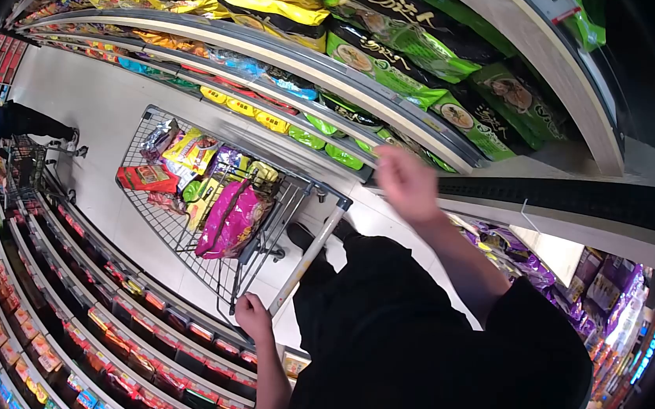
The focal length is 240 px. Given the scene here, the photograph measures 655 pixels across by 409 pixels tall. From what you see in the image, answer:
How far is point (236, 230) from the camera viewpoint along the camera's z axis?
658 millimetres

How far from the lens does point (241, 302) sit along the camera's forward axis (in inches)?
22.33

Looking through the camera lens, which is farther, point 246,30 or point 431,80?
point 246,30

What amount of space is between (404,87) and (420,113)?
0.223 ft

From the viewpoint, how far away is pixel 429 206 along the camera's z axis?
35.5 cm

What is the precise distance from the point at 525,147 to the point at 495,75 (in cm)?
16.8

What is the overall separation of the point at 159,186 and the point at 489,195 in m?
1.029

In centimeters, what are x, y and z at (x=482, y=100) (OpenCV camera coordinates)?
(23.3, -15.6, 28.1)

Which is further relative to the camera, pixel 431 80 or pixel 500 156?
pixel 500 156

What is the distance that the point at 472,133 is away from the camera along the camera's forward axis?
1.199 ft

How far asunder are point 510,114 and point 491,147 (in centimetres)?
9.4

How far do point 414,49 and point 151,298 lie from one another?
185.1 cm

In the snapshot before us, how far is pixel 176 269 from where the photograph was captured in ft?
4.617

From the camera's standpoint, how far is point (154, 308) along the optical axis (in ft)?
3.939

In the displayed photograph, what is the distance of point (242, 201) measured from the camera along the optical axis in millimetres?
640

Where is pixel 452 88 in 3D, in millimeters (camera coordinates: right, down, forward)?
(190, -175, 298)

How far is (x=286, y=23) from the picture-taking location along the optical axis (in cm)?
27.0

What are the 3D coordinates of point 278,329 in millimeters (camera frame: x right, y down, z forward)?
(-336, 865, 1487)

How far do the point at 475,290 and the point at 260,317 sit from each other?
0.496 meters

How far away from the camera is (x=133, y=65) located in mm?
917
